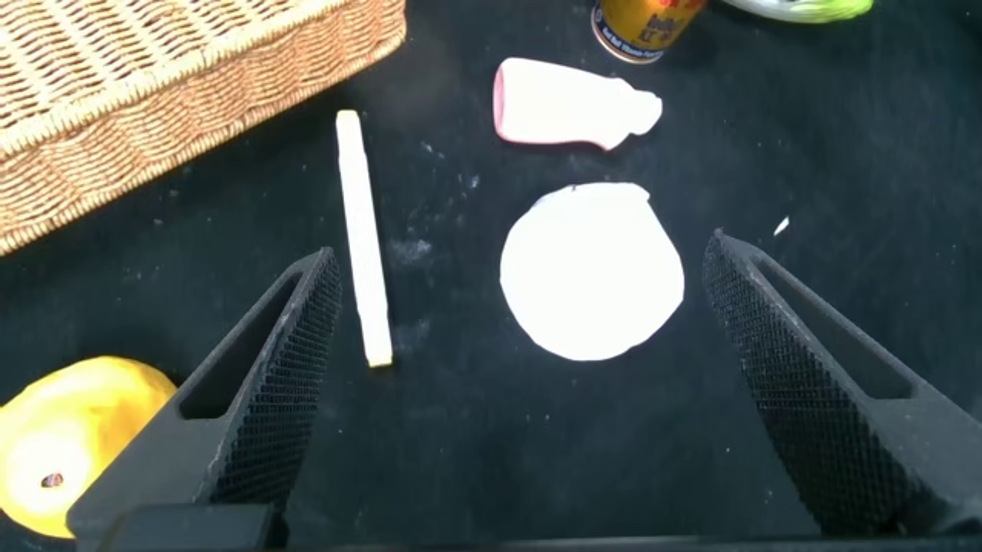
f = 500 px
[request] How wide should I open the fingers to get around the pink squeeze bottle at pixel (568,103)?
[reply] approximately 50 mm
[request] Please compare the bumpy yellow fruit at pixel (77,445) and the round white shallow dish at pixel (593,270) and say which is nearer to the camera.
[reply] the bumpy yellow fruit
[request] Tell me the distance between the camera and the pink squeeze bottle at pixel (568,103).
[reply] approximately 319 mm
